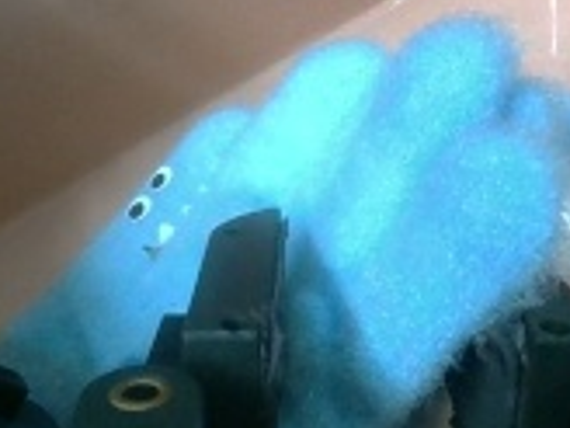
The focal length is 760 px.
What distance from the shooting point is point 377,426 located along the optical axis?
87 millimetres

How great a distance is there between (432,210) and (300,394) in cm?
2.7

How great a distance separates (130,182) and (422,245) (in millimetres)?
146

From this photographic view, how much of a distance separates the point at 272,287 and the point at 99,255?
0.07 meters

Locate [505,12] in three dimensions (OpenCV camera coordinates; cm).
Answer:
(6.3, -5.7, 21.7)

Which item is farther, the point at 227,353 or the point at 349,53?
the point at 349,53

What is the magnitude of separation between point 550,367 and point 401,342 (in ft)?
0.06

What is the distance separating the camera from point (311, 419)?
89mm

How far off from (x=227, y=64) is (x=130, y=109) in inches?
1.22

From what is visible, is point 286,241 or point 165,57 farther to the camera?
point 165,57

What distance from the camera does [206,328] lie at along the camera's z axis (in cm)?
7.4

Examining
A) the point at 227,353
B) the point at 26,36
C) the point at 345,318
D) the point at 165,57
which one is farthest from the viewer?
the point at 165,57

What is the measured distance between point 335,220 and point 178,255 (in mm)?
34

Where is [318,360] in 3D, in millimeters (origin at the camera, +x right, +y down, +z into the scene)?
(4, 18, 94)

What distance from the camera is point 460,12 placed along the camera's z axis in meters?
0.22

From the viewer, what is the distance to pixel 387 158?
0.12 metres

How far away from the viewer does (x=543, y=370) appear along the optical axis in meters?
0.07

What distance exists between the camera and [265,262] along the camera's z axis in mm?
87

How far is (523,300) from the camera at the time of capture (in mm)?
81

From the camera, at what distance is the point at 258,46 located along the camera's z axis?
0.22 meters

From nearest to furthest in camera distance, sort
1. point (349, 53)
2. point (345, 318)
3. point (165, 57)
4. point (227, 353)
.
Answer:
point (227, 353) → point (345, 318) → point (349, 53) → point (165, 57)

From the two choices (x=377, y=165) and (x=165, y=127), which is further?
(x=165, y=127)

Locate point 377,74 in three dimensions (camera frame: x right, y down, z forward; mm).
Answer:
(15, -23, 127)
